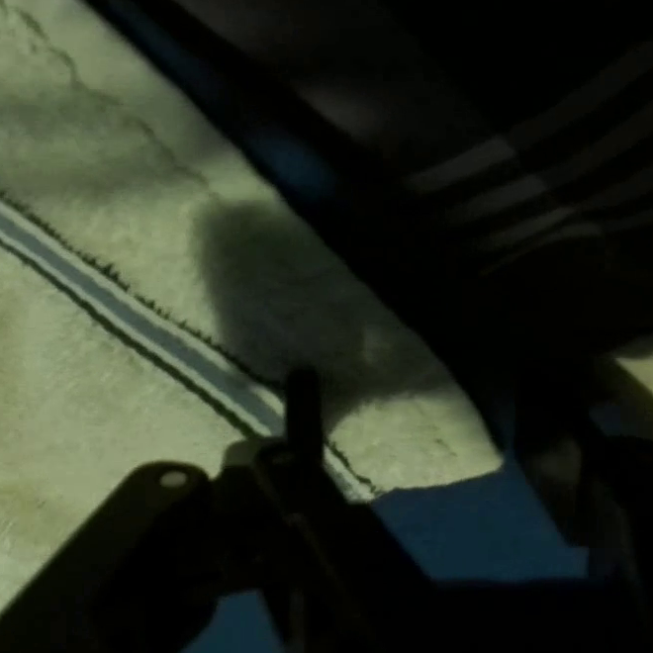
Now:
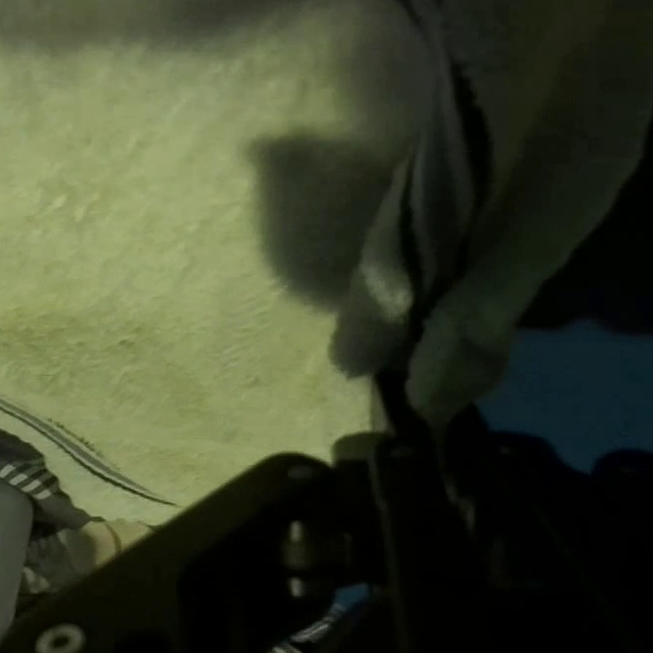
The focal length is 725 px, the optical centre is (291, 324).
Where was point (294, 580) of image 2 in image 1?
on the gripper
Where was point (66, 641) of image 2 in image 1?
on the gripper
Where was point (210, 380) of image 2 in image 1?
out of view
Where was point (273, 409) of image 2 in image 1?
out of view
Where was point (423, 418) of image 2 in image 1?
on the gripper
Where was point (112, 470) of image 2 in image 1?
out of view
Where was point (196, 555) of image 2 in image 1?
on the gripper
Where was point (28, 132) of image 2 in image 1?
out of view
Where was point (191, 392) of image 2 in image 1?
out of view
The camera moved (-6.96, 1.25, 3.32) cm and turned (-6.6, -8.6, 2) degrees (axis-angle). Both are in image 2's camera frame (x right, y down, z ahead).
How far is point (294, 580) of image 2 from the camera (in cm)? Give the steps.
In image 1: it moves with the camera, so can't triangulate
Depth by eye ≈ 12.3 cm
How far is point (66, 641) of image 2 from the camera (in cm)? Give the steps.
In image 1: it moves with the camera, so can't triangulate
Depth by eye ≈ 8.4 cm
